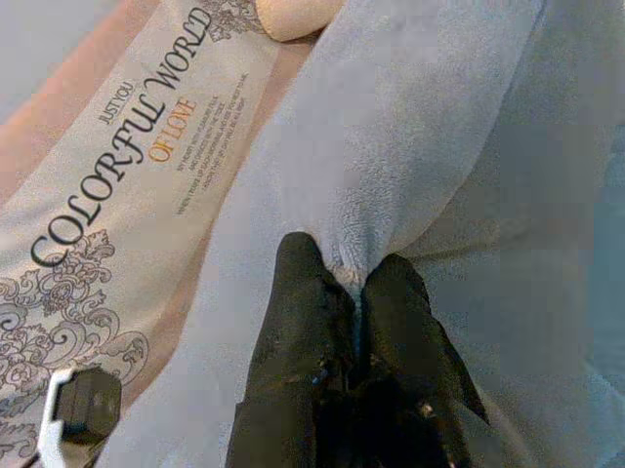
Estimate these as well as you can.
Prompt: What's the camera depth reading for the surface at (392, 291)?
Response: 7 cm.

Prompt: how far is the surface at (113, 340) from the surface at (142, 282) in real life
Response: 10 cm.

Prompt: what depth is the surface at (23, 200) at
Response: 65 cm.

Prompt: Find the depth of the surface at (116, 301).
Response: 65 cm.

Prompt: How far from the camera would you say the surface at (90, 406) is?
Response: 24 cm.

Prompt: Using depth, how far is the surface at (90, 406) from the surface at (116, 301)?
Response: 45 cm.

